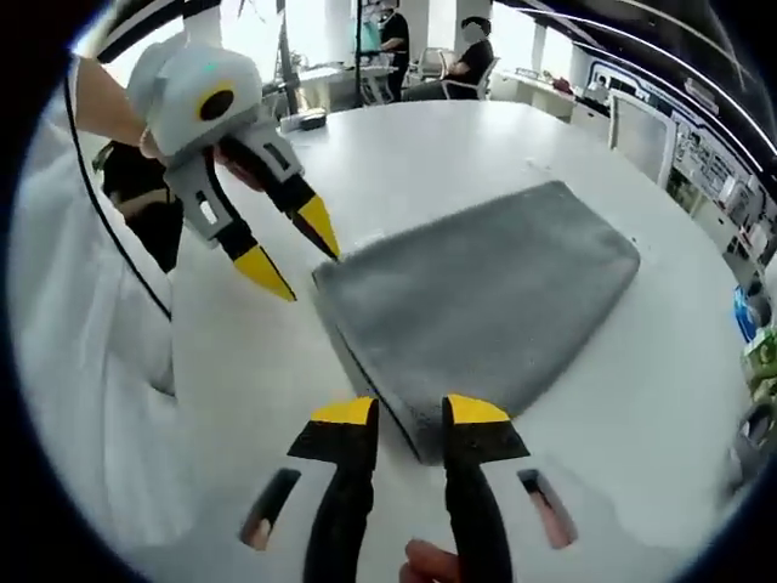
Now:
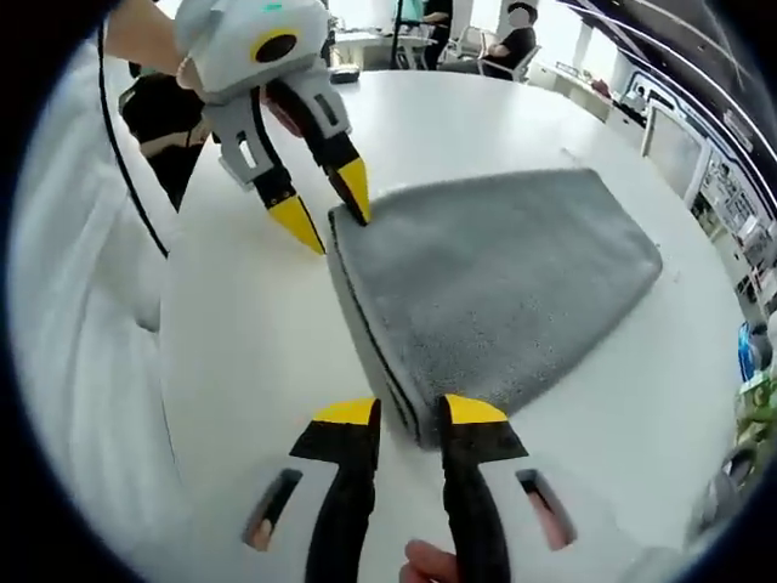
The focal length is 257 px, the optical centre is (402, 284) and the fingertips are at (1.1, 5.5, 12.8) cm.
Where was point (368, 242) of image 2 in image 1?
[353, 293]
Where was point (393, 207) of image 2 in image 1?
[374, 255]
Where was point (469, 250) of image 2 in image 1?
[447, 287]
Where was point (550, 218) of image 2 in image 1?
[523, 238]
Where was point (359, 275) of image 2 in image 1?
[351, 327]
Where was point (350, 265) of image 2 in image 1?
[338, 319]
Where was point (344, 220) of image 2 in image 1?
[329, 277]
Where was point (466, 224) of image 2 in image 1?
[445, 261]
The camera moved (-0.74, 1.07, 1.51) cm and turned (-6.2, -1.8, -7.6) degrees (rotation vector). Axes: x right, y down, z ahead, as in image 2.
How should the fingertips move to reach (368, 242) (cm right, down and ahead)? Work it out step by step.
Match in image 1: (353, 293)
Lens distortion: small
Without the rotation = (353, 293) rotated by (6.2, 1.8, 7.6) degrees = (362, 259)
Disparity in y = 259 - 242 = 17 px
Pixels from centre = 259 - 284 = -25 px
Depth = (focal length * move down - pixels from centre * move ahead) / disparity = (257 * 1.07 - (-25) * 1.51) / 17 = (274.99 - (-37.75)) / 17 = 312.74 / 17 = 18.4 cm
Right of the camera = (x - centre x) * depth / focal length = (368 - 402) * 18.4 / 257 = -2.4 cm
Down from the camera = (y - centre y) * depth / focal length = (242 - 284) * 18.4 / 257 = -3.0 cm
Offset = (right, down, depth) - fingertips = (-2.4, -3.0, 18.4) - (1.1, 5.5, 12.8) = (-3.5, -8.5, 5.6) cm
Is that point where the fingertips would close? no
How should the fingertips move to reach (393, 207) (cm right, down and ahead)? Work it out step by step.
Match in image 1: (374, 255)
Lens distortion: too large to triangulate
Depth by eye ≈ 19.4 cm
Right of the camera ≈ -0.7 cm
Down from the camera ≈ -6.0 cm
Offset = (right, down, depth) - fingertips = (-0.7, -6.0, 19.4) - (1.1, 5.5, 12.8) = (-1.8, -11.5, 6.6) cm
Is that point where the fingertips would close? no
